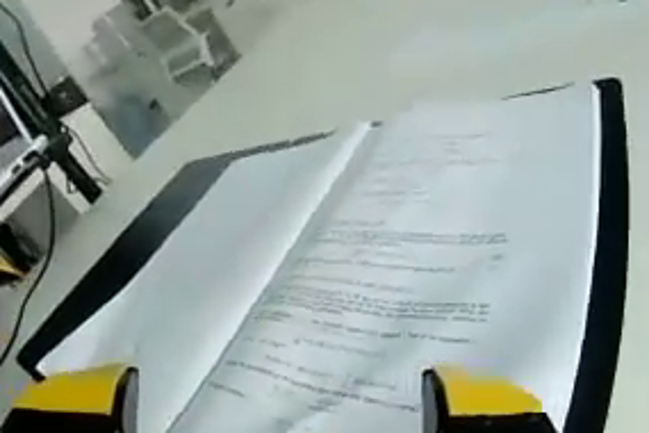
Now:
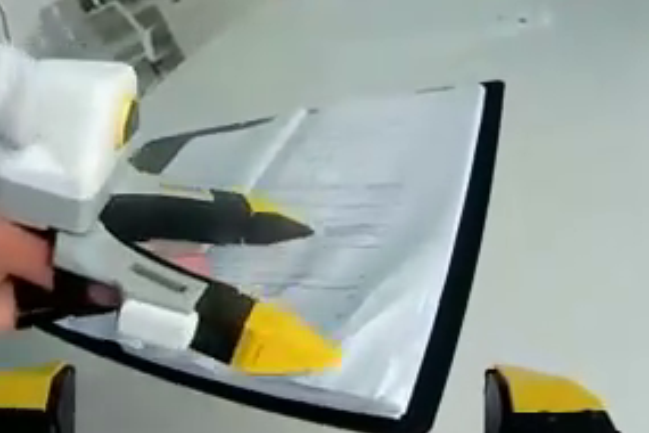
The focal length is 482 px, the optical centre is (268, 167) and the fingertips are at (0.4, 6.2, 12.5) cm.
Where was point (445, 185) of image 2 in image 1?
[571, 207]
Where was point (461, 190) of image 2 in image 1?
[591, 210]
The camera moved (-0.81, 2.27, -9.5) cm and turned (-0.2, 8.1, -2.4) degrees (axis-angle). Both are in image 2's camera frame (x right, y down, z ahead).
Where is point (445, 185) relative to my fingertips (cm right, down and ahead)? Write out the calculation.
In image 1: (571, 207)
Lens distortion: too large to triangulate
Depth by eye ≈ 30.6 cm
Right of the camera ≈ 11.8 cm
Down from the camera ≈ 1.2 cm
From the fingertips = (right, down, depth) − fingertips = (11.8, 1.2, 30.6) − (0.4, 6.2, 12.5) = (11.4, -5.0, 18.1) cm
Between the fingers? no
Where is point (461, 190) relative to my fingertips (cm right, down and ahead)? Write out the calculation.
In image 1: (591, 210)
Lens distortion: too large to triangulate
Depth by eye ≈ 29.5 cm
Right of the camera ≈ 12.5 cm
Down from the camera ≈ 1.5 cm
From the fingertips = (right, down, depth) − fingertips = (12.5, 1.5, 29.5) − (0.4, 6.2, 12.5) = (12.1, -4.7, 17.0) cm
Between the fingers? no
